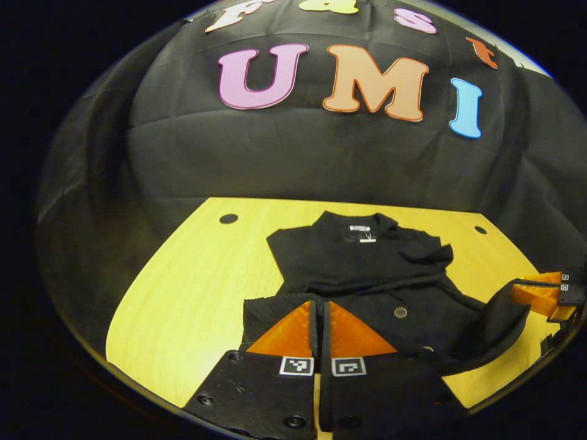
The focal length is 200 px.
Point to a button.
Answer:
(400, 313)

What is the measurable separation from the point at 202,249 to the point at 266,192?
333mm

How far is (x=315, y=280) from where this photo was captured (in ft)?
0.947

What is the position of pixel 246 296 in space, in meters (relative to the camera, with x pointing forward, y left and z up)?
(0.279, 0.079, -0.135)

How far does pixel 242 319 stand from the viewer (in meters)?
0.239

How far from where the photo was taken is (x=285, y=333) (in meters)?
0.090

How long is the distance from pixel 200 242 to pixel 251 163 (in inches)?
13.32

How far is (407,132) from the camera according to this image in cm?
51.5

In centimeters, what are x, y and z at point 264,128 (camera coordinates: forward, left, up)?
(54.7, 10.2, 32.8)

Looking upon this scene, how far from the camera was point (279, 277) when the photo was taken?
323 mm

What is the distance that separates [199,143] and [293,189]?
385 mm

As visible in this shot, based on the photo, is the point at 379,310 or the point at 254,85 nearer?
the point at 379,310

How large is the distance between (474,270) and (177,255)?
0.684m

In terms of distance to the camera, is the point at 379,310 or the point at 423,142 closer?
the point at 379,310

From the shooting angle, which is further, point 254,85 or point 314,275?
point 254,85

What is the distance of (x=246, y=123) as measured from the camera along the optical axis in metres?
0.541

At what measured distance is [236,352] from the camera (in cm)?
6.6

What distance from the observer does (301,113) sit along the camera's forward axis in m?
0.516
